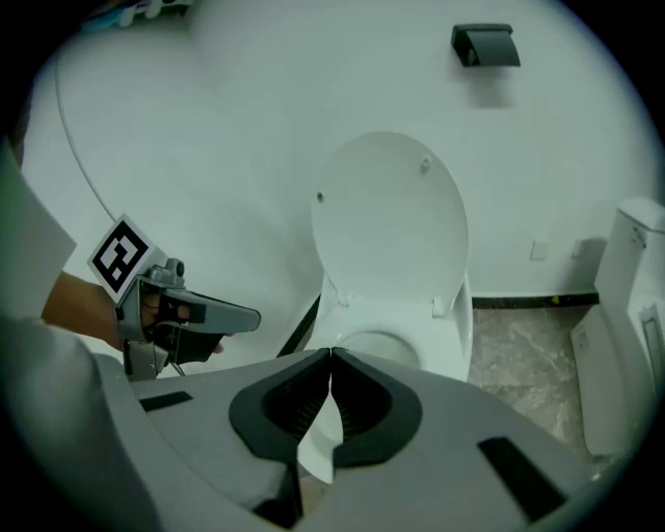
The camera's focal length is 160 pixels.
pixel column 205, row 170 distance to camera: 0.54 m
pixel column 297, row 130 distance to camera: 0.55 m
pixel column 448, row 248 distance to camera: 0.27 m
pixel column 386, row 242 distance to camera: 0.36 m
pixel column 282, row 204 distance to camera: 0.85 m
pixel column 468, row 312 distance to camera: 0.27 m
